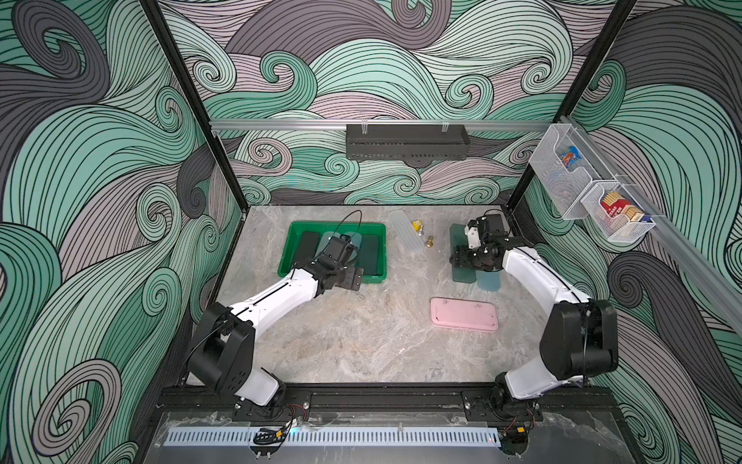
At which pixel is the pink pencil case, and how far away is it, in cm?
(446, 313), 89.7 cm
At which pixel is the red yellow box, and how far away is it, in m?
(614, 203), 0.674 m
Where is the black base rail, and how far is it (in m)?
(559, 403), 0.765 m
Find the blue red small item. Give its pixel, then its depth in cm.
(572, 155), 84.4 cm
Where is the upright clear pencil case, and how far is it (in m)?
(404, 229), 1.136 m
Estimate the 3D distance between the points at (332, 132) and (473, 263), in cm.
65.7
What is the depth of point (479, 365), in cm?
81.9
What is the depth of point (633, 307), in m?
0.714
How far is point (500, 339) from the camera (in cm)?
86.7
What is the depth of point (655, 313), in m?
0.661
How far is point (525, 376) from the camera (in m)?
0.593
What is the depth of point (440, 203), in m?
1.268
